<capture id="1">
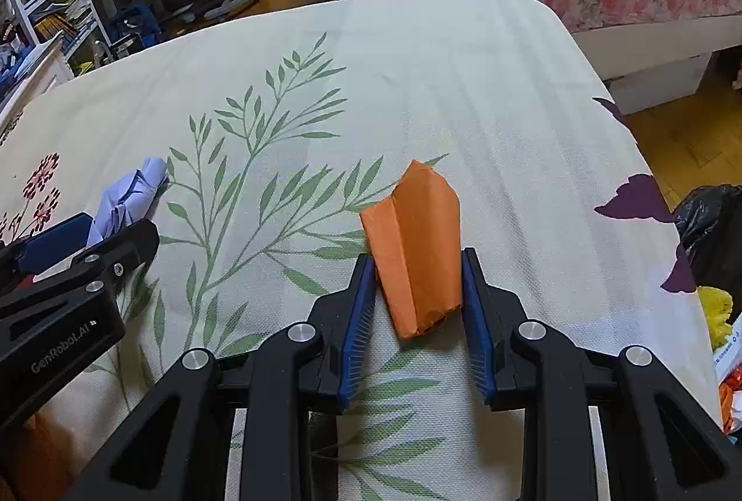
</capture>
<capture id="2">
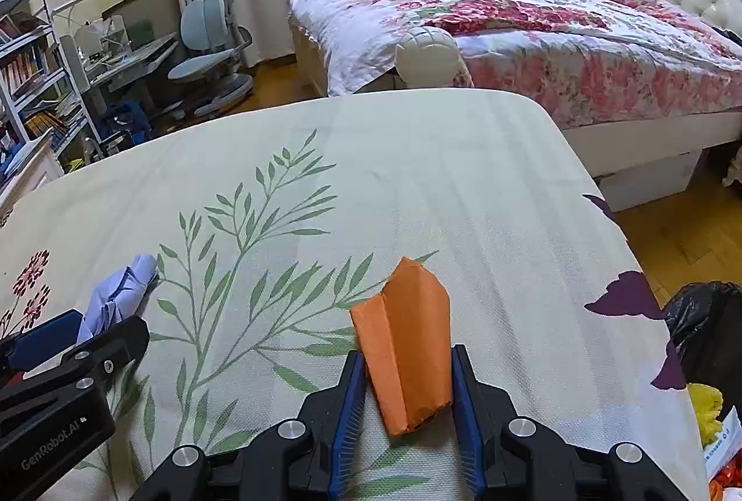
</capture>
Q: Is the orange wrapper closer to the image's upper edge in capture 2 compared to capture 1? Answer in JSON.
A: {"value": "no"}
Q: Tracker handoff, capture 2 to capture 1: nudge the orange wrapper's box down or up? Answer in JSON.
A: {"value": "up"}
